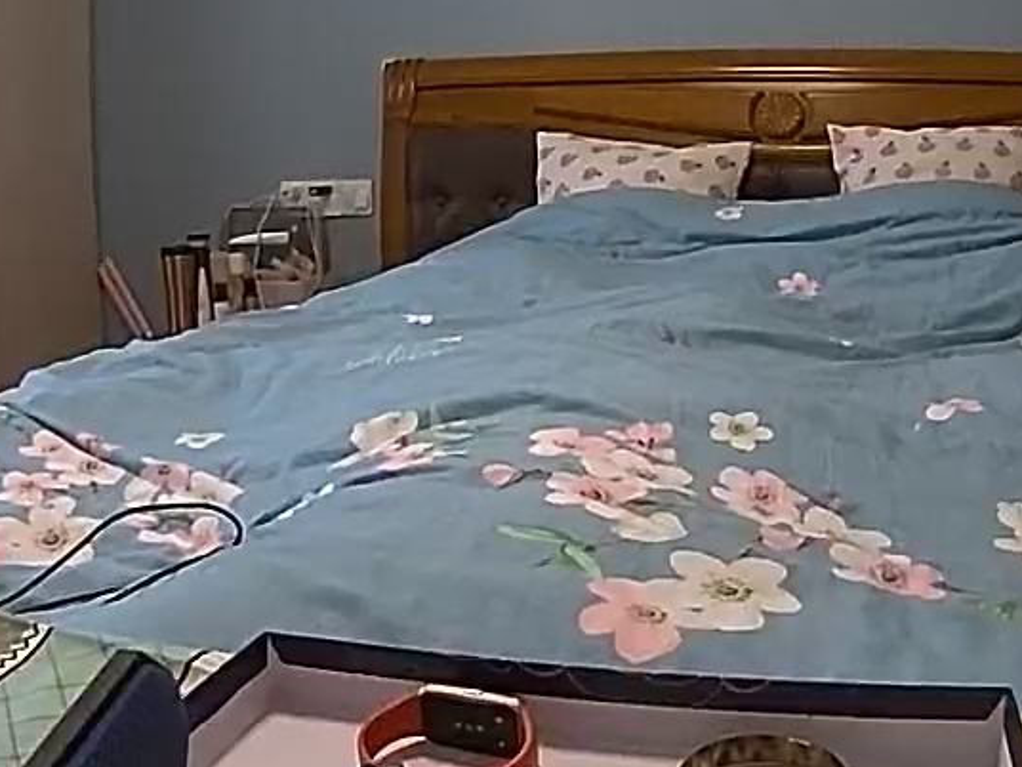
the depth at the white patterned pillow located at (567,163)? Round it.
Approximately 237 centimeters.
